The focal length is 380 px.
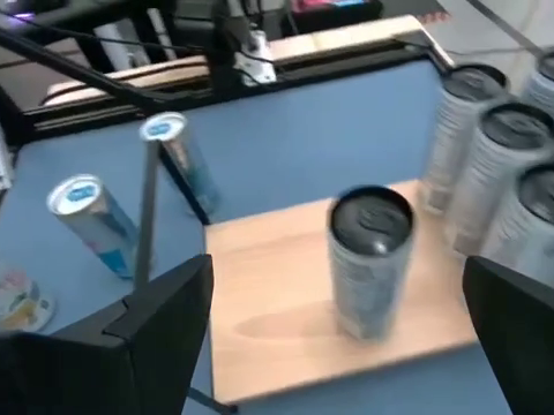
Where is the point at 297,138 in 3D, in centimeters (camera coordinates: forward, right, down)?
(57.9, 3.2, -10.6)

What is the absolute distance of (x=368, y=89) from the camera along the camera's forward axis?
63.1 cm

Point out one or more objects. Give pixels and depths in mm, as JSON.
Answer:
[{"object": "can", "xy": [371, 259], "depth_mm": 216}]

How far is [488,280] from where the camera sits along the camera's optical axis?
0.09m

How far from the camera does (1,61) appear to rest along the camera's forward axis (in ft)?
8.77

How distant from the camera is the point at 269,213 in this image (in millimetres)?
444

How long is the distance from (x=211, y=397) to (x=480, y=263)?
339mm

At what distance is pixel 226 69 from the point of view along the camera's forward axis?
0.65 metres

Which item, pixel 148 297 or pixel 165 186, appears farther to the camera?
pixel 165 186

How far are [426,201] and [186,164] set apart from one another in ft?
0.90

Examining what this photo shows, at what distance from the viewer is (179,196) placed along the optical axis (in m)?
0.52

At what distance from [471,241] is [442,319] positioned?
7.7 cm

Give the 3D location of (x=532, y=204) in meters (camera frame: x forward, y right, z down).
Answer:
(0.219, 0.158, -0.002)

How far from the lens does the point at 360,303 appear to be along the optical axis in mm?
264

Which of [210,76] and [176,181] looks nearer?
[176,181]

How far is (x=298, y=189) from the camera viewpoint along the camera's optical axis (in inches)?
20.27

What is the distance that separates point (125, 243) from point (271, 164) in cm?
22.9

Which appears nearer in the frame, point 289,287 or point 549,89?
point 549,89
